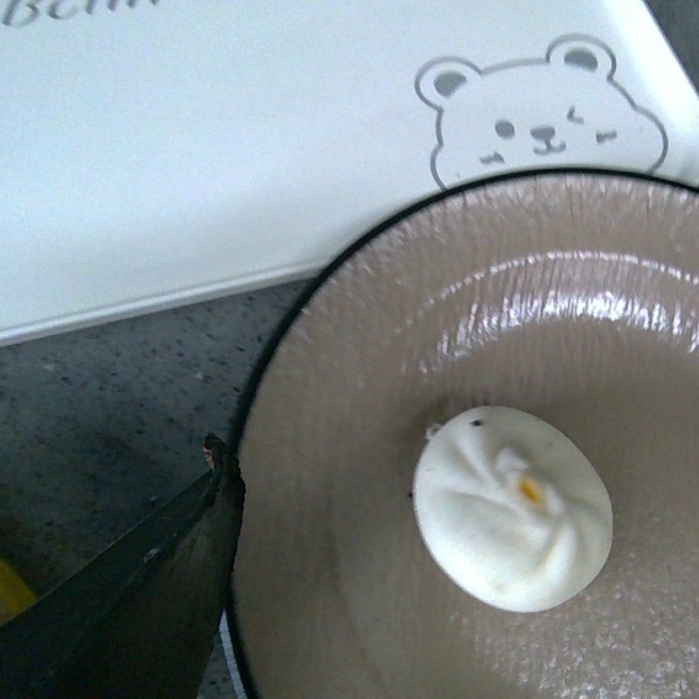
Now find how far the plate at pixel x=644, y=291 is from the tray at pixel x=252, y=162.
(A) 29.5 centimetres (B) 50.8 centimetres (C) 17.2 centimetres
(C) 17.2 centimetres
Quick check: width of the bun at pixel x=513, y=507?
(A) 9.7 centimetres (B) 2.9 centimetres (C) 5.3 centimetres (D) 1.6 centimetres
(C) 5.3 centimetres
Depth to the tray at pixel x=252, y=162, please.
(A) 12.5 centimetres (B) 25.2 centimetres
(B) 25.2 centimetres
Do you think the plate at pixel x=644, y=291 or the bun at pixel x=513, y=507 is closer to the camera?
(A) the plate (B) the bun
(B) the bun
